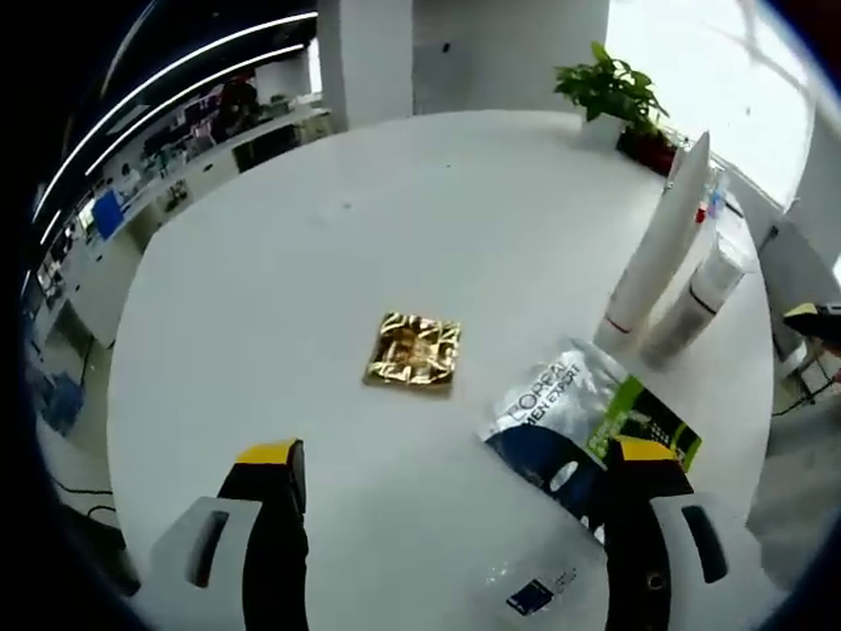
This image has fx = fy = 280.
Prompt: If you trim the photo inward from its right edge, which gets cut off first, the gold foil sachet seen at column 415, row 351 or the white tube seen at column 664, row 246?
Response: the white tube

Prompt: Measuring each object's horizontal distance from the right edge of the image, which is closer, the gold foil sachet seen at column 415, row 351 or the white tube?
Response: the white tube

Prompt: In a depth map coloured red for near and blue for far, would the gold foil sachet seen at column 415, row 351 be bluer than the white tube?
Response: yes

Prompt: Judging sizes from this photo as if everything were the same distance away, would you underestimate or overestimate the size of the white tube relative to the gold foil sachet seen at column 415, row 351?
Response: overestimate

